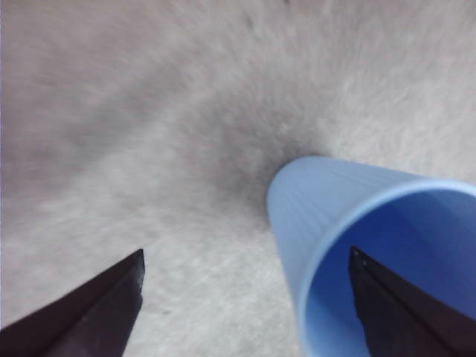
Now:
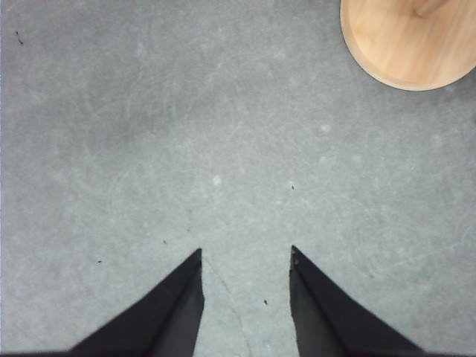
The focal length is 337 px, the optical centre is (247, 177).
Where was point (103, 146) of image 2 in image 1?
out of view
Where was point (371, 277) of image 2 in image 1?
[168, 315]
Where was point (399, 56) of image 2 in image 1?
out of view
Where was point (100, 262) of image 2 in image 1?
out of view
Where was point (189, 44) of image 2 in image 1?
out of view
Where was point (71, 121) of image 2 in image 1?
out of view
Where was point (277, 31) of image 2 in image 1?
out of view
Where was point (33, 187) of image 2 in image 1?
out of view
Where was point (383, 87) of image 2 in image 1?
out of view
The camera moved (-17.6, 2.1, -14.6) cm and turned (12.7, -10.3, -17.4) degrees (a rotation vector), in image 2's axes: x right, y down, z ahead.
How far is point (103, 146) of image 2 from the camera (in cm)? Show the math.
In image 1: out of view, so can't triangulate
Depth ≈ 36.1 cm
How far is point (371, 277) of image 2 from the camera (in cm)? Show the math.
In image 1: (168, 315)
Lens distortion: small
With the camera's turn undone = (168, 315) rotated by (-12.7, 10.3, 17.4) degrees = (172, 379)
Disparity in x = 172 − 371 = -199 px
Pixels from centre = 172 − 247 = -75 px
Depth = (focal length × move right − pixels from centre × move ahead) / disparity = (337 × (-17.6) − (-75) × (-14.6)) / (-199) = (-5931.2 − 1095) / (-199) = -7026.2 / (-199) = 35.3 cm
